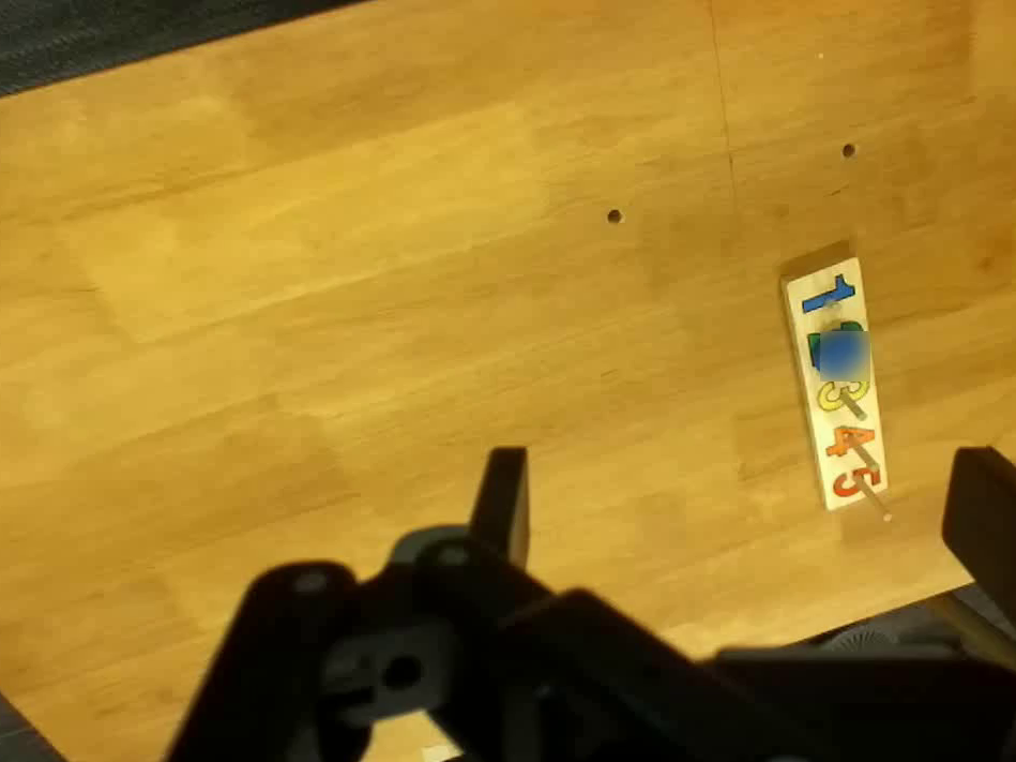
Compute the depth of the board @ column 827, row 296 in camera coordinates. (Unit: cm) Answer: Around 55.9 centimeters.
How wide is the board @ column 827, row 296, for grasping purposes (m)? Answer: Just about 0.059 meters.
